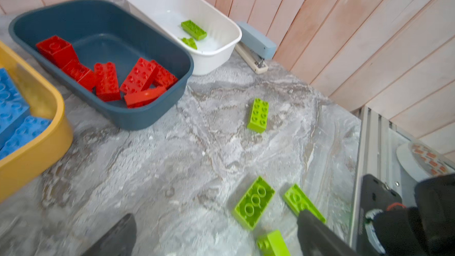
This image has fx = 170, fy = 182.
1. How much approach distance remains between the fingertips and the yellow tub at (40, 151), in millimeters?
91 millimeters
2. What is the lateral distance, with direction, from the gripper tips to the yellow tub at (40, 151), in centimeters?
18.5 centimeters to the left
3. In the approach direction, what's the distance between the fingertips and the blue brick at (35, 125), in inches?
5.3 inches
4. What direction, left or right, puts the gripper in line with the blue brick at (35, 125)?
left
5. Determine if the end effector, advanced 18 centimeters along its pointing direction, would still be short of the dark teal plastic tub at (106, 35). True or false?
true
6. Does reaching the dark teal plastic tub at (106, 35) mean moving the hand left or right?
left
